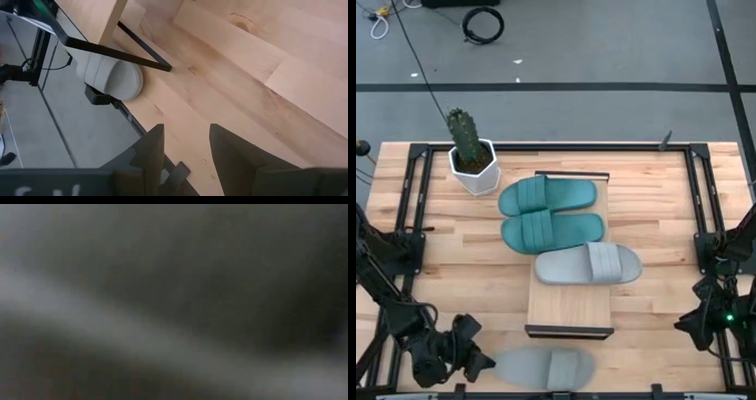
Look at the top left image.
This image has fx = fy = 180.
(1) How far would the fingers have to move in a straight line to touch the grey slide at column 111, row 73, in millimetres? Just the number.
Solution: 254
